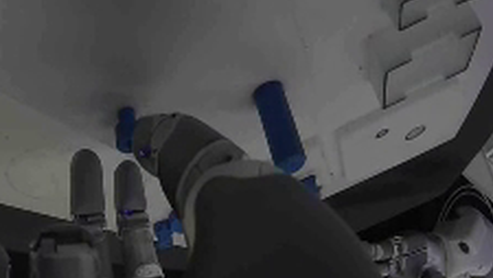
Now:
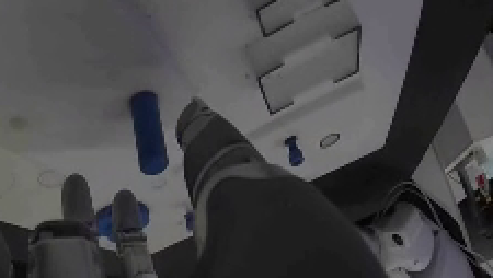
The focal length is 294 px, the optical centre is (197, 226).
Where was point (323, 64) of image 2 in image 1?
[437, 61]
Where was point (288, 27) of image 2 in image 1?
[420, 22]
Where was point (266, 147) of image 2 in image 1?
[354, 140]
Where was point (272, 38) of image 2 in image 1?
[405, 32]
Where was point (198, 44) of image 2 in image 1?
[328, 32]
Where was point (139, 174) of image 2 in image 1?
hidden
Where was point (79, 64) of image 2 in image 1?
[213, 44]
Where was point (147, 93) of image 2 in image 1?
[275, 82]
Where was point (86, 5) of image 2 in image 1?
out of view
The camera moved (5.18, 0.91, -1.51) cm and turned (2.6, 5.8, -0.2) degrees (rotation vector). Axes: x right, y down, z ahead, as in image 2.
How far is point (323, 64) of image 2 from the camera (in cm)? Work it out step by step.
In image 1: (437, 61)
Lens distortion: too large to triangulate
Depth ≈ 16.0 cm
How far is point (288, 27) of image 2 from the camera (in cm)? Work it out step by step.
In image 1: (420, 22)
Lens distortion: too large to triangulate
Depth ≈ 13.8 cm
